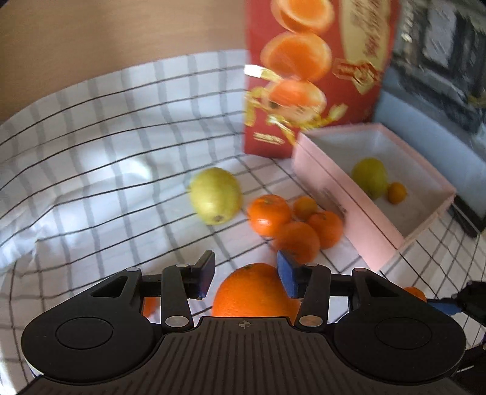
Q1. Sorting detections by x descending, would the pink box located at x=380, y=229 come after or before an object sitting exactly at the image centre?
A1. Before

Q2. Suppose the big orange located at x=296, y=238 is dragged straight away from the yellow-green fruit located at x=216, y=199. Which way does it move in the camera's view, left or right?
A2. Right

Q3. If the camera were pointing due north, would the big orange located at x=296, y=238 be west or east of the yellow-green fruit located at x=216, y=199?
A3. East

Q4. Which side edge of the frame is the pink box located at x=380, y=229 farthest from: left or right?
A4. Left

